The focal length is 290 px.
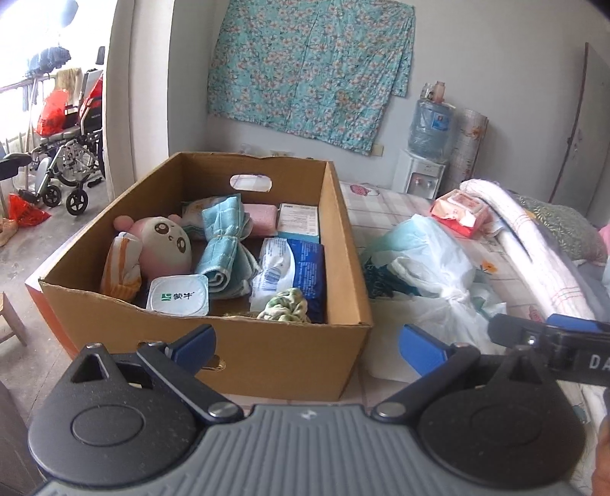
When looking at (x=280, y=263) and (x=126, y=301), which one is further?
(x=280, y=263)

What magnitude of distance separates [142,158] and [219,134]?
640 mm

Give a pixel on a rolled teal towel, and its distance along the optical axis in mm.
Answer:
(225, 248), 337 mm

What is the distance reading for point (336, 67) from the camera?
5.299ft

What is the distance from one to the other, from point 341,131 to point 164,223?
1.79 meters

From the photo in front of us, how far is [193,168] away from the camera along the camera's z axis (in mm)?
494

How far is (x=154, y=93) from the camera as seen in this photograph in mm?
1125

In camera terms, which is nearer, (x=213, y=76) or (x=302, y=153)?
(x=213, y=76)

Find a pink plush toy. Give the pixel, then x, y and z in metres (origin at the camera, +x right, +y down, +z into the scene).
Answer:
[164,244], at (-0.171, -0.018, 0.312)

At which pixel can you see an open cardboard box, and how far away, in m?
[345,237], 0.282 m

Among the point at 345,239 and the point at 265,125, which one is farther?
the point at 265,125

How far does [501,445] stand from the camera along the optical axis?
4.0cm

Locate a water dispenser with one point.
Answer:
(427, 149)

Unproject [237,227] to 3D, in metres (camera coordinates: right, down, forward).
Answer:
(-0.092, -0.042, 0.369)

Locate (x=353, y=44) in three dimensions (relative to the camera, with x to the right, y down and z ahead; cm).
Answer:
(31.3, -146.3, 151.6)

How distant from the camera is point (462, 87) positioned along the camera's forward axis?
151.4 centimetres

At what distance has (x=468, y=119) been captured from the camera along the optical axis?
1.56m

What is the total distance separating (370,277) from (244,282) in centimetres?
14.8

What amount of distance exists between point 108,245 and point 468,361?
0.36 meters

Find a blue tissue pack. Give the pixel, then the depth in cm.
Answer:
(294,267), 34.7 cm

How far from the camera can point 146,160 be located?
1362 millimetres

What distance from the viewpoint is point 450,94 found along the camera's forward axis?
156.4cm

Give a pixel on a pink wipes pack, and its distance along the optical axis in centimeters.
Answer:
(260,220), 44.7 centimeters
